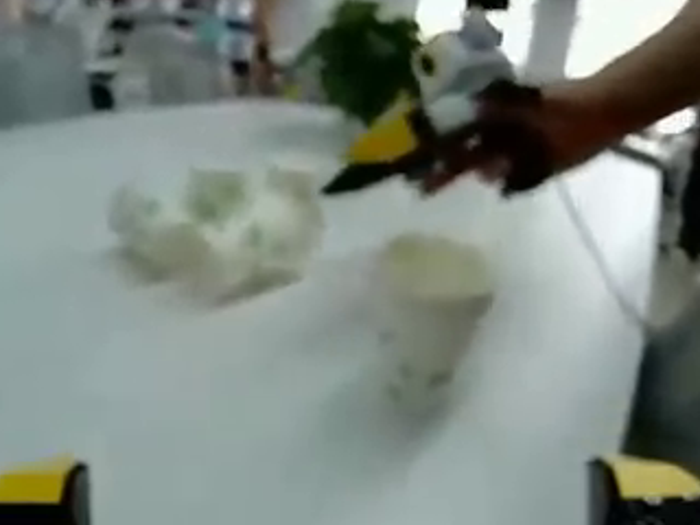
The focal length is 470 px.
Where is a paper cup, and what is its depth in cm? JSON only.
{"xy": [434, 278], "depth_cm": 23.4}
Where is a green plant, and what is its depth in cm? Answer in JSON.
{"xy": [359, 53], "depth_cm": 79.2}
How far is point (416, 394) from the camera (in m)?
0.262
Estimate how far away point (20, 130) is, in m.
0.863
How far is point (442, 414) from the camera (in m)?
0.279
